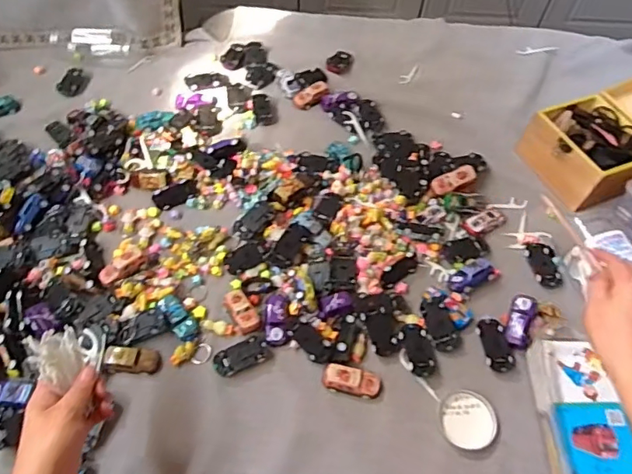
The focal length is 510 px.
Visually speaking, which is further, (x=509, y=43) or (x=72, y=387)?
(x=509, y=43)

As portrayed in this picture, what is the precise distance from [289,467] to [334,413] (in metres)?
0.074

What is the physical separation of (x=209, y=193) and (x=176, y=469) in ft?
1.233

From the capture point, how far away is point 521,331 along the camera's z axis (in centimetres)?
62.2

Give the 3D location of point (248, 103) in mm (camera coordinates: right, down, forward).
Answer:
(-114, -223, 847)

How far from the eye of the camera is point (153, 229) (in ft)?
2.295

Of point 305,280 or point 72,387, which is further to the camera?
point 305,280

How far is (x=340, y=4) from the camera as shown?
5.061 ft

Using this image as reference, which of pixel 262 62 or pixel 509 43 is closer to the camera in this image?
pixel 262 62

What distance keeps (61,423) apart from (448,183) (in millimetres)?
567

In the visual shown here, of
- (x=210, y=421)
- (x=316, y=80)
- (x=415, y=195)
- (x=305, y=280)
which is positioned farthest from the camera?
(x=316, y=80)

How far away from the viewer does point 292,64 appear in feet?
2.962

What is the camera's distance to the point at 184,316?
24.55 inches

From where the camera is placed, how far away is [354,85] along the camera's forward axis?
89.5 centimetres

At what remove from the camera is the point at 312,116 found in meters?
0.840

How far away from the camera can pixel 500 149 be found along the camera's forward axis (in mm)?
829

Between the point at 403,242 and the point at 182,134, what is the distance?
1.235 feet

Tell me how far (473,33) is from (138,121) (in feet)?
2.215

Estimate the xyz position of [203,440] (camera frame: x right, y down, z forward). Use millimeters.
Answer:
(-122, 221, 545)

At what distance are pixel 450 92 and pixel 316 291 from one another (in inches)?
18.37

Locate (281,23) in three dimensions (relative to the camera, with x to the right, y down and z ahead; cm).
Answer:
(-6.9, -41.7, 99.1)

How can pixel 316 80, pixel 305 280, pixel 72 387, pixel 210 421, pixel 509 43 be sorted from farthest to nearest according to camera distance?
pixel 509 43 → pixel 316 80 → pixel 305 280 → pixel 210 421 → pixel 72 387

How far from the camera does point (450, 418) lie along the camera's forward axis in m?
0.576
